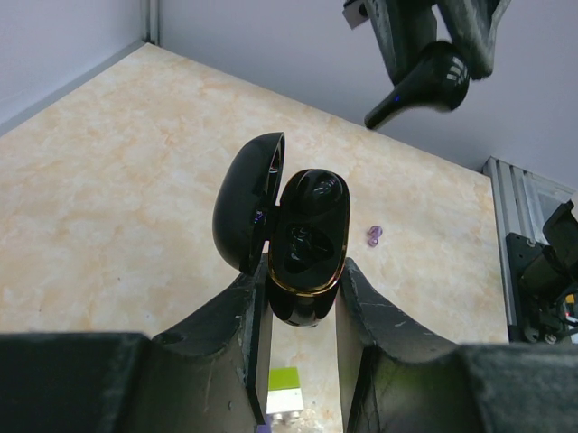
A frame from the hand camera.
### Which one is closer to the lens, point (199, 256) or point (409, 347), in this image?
The nearer one is point (409, 347).

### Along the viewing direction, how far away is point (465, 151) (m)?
0.78 meters from the camera.

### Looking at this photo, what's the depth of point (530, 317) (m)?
Its depth is about 0.50 meters.

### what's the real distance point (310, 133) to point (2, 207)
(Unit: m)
Estimated: 0.45 meters.

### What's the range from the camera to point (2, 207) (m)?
Somewhere near 0.45 meters.

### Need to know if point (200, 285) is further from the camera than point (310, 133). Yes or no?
No

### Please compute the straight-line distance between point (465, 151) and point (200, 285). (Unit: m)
Around 0.61 meters.

